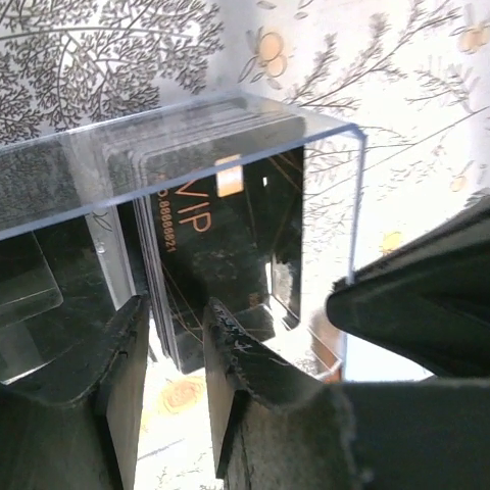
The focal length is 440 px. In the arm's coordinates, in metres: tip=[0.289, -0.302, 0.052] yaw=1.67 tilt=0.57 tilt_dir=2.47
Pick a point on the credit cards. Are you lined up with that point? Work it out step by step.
Credit cards: pixel (210, 229)
Spot straight below the gripper: (174, 304)
Offset right in the picture ≈ 0.011 m
Offset up in the picture ≈ 0.028 m
Picture right, in the arm's axes = (cos(yaw), sin(yaw)) = (cos(1.67), sin(1.67)) = (-0.099, 0.995)
Picture up, in the arm's axes = (-sin(yaw), cos(yaw)) = (-0.995, -0.099)
Move = offset right * picture right + offset up * picture up = 0.011 * (-0.099, 0.995) + 0.028 * (-0.995, -0.099) = (-0.029, 0.008) m
New position = tip + move = (0.289, -0.302) + (-0.029, 0.008) = (0.260, -0.294) m
Distance to move = sqrt((-0.029)^2 + 0.008^2) = 0.030 m
Lined up (within 0.02 m)? 0.030 >= 0.02, so no
